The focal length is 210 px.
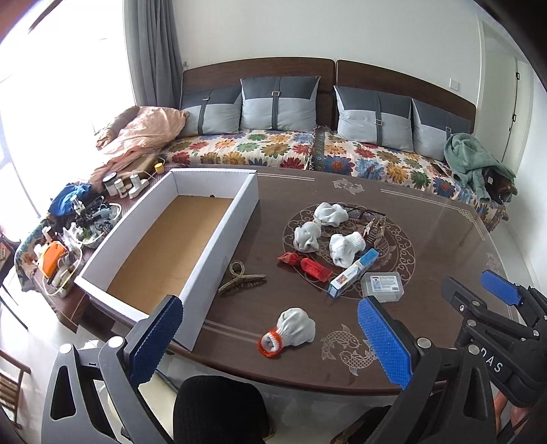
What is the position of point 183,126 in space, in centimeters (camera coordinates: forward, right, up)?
(139.4, -65.8, 86.5)

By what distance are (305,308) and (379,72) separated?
1.655m

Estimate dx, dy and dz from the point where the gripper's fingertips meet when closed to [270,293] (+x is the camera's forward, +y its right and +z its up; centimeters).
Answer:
(30.4, 0.6, -8.4)

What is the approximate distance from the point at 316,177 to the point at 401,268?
1.513 feet

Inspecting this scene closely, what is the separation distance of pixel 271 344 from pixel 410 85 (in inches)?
71.19

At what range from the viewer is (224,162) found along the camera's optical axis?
3.773 feet

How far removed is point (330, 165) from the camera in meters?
1.012

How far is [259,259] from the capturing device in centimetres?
50.1

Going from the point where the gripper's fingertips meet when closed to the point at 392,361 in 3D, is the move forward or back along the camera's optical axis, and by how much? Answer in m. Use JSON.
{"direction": "back", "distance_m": 0.061}

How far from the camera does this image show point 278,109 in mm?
1273

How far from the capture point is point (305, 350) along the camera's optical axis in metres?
0.343

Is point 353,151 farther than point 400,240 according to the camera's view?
Yes

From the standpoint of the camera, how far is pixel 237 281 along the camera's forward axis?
44.0cm

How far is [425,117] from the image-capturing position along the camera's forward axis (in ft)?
3.336

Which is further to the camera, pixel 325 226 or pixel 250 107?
pixel 250 107

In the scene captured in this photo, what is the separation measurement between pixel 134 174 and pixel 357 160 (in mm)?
1164

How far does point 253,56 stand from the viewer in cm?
120.6

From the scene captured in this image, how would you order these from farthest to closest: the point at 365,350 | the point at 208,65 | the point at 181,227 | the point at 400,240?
1. the point at 208,65
2. the point at 181,227
3. the point at 400,240
4. the point at 365,350

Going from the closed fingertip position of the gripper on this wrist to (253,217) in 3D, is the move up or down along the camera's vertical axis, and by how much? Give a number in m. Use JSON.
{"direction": "up", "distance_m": 0.092}

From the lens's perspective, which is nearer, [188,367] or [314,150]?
[188,367]

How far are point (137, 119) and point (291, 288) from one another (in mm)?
1623

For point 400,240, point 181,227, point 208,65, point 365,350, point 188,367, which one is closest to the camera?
point 365,350

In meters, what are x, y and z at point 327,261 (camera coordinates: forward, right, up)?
(0.483, 0.140, -0.058)

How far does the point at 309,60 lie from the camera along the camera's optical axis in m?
1.123

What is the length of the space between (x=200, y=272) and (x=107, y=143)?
1.495 m

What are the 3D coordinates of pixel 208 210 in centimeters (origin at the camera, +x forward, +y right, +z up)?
(63.7, -18.5, 8.3)

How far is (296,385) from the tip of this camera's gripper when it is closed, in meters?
0.285
